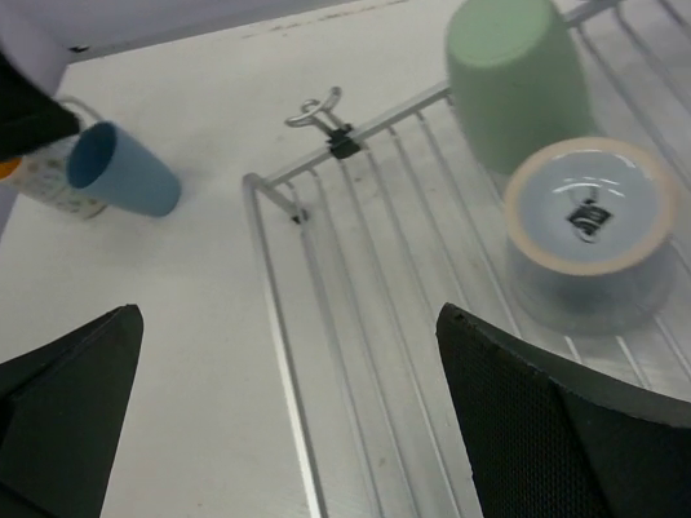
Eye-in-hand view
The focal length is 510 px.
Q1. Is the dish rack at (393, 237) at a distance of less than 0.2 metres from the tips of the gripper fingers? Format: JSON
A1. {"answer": false}

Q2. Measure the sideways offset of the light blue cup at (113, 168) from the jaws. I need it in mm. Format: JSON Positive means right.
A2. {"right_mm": -168}

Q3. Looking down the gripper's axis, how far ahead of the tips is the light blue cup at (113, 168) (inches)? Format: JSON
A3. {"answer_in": 11.2}

